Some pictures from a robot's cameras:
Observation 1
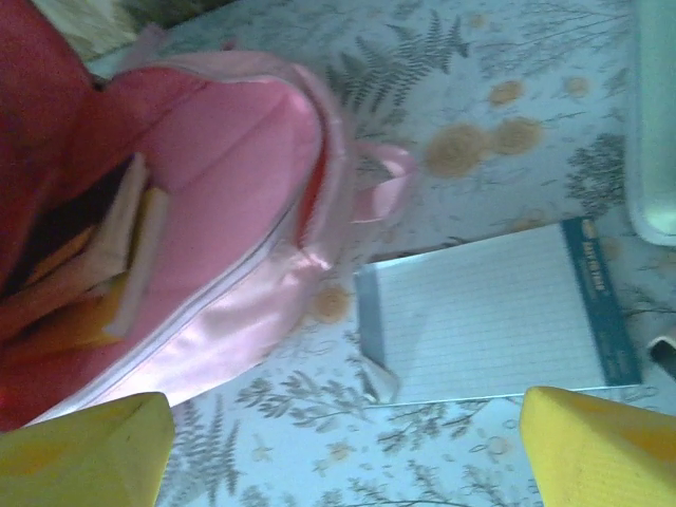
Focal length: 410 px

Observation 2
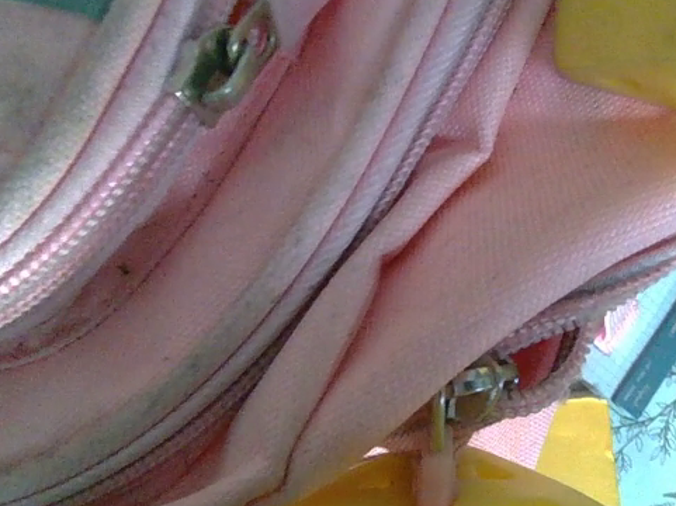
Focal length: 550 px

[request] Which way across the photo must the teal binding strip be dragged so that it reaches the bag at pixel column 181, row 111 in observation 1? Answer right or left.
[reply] left
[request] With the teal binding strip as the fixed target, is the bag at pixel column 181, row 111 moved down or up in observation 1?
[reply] down
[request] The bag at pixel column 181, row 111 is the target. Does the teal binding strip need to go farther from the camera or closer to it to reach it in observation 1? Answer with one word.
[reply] farther
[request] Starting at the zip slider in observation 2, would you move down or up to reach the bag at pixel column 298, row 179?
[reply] down
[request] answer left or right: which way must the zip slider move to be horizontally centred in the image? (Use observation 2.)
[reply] right
